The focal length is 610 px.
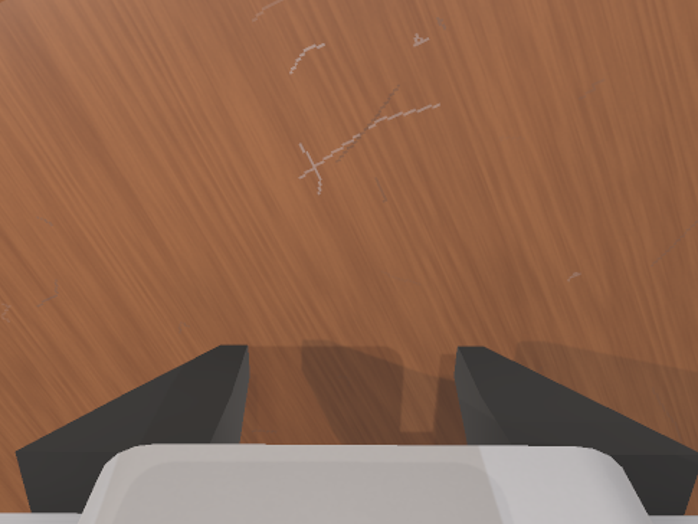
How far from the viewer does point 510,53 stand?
13.3 cm

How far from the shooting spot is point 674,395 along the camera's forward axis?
17.7cm

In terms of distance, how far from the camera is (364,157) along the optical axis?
0.470ft

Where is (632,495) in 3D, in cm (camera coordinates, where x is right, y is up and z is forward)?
(3.8, -3.1, 8.6)

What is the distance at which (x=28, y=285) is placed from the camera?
0.157 meters

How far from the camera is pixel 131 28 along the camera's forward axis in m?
0.129

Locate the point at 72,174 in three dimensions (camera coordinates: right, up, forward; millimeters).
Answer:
(-66, 21, 143)

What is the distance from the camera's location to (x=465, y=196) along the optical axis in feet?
0.486

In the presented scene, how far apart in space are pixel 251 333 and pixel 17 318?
0.061m

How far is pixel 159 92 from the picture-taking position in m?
0.135

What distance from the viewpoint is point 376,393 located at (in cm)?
17.4

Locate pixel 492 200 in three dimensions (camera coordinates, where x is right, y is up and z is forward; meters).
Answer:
(0.035, 0.015, 0.149)

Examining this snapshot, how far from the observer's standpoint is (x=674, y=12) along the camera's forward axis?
13.0 cm
